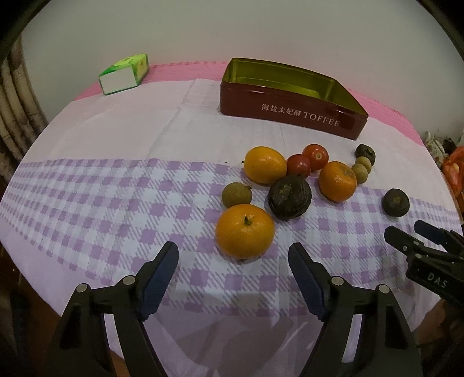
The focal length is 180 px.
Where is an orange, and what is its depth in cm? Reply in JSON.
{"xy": [245, 229], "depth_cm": 11.2}
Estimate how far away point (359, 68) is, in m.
0.33
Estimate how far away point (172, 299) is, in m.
0.11
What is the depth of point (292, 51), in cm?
34.9
